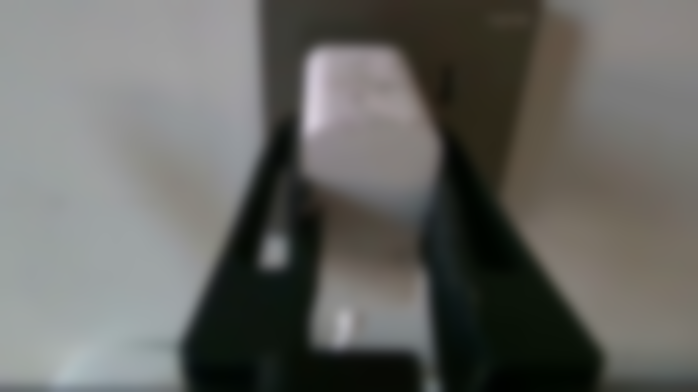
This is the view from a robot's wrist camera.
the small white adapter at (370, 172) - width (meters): 0.028
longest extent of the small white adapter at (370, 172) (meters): 0.073
